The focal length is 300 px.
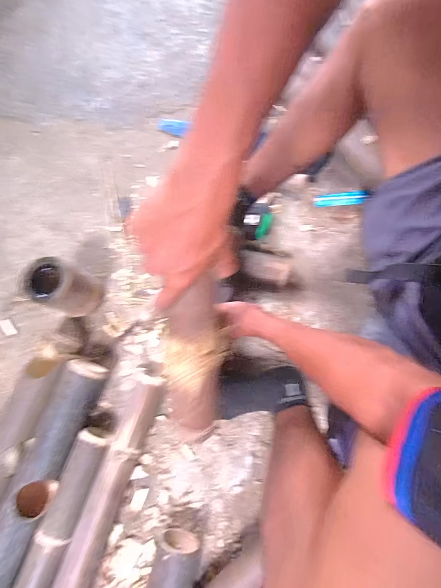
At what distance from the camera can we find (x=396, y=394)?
29.7cm

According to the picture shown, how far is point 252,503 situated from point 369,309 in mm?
435

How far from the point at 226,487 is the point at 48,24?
1439 mm

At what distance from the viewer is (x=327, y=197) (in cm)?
71.8

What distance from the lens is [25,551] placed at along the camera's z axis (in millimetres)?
531

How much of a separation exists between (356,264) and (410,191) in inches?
10.85

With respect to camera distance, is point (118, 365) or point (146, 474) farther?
point (118, 365)

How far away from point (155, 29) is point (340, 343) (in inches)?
45.00

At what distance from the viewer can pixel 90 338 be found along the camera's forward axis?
684mm

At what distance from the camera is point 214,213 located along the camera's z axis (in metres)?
0.25

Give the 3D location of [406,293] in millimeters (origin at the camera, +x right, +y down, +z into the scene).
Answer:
(240, -1, 385)

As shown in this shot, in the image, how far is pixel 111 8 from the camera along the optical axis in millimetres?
972

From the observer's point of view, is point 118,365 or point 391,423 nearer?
point 391,423

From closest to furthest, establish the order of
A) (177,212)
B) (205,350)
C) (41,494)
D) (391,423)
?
(177,212) → (391,423) → (205,350) → (41,494)

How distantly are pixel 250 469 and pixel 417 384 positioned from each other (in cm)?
41.6

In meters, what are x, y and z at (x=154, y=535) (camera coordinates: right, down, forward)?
(-0.121, 0.445, 0.560)

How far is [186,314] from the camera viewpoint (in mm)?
346

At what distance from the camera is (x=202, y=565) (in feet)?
1.80

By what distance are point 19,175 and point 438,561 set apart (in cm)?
107.2

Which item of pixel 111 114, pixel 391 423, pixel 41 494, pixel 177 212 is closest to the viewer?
pixel 177 212

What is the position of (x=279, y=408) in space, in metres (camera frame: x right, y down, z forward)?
(0.098, 0.189, 0.495)

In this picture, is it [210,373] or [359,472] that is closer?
[359,472]

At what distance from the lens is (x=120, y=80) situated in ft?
2.94
